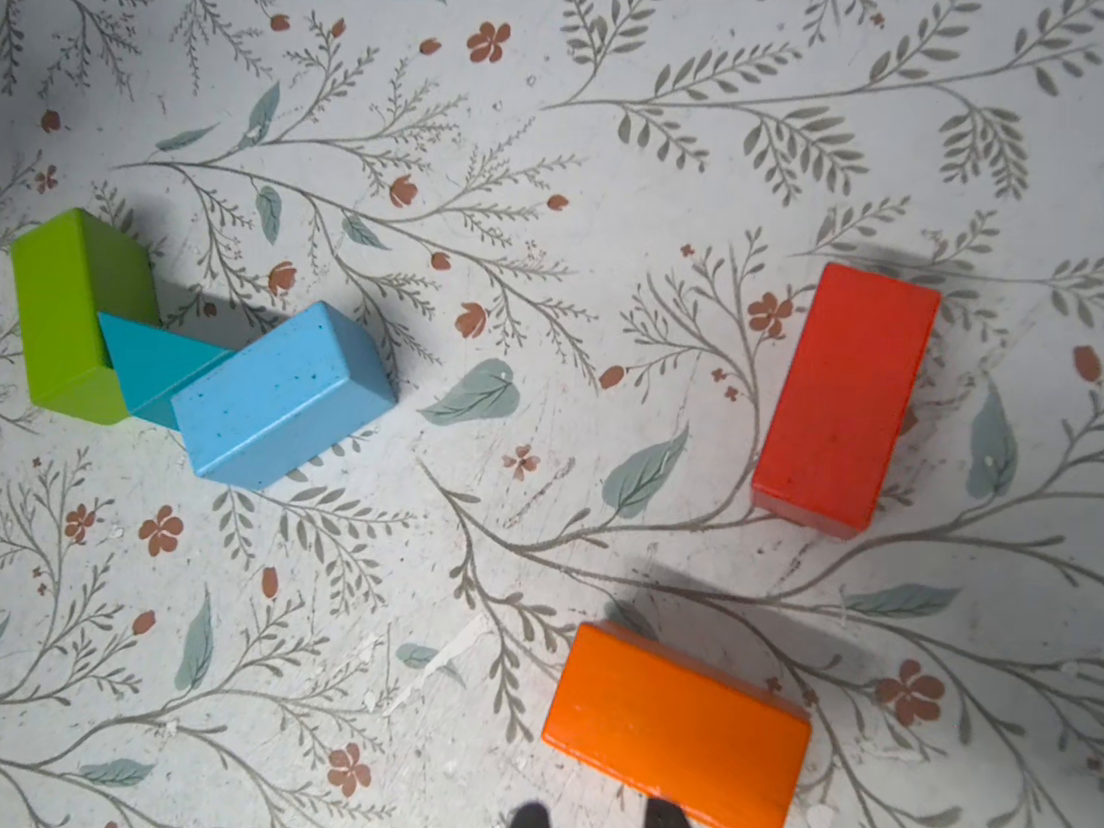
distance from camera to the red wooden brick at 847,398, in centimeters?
16.7 centimeters
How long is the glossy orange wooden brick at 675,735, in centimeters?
6.0 centimeters
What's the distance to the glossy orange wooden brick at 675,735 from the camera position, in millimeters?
160 millimeters
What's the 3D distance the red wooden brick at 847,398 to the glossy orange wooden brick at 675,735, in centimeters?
8.8 centimeters
